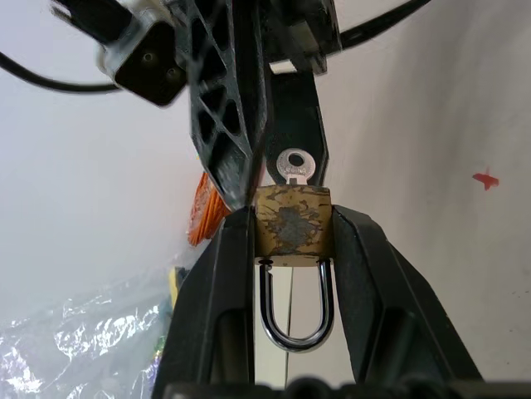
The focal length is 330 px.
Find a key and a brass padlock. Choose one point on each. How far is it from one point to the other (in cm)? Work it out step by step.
Key: at (292, 166), depth ≈ 11.6 cm
Brass padlock: at (292, 230), depth ≈ 9.1 cm
Difference in the image plane ≈ 2.1 cm
Depth difference = 11.6 − 9.1 = 2.5 cm
Total distance = √(difference in the image plane² + depth difference²) = √(2.1² + 2.5²) = 3.3 cm
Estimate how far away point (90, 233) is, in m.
0.609
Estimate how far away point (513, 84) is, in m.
0.163
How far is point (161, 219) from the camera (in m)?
0.675
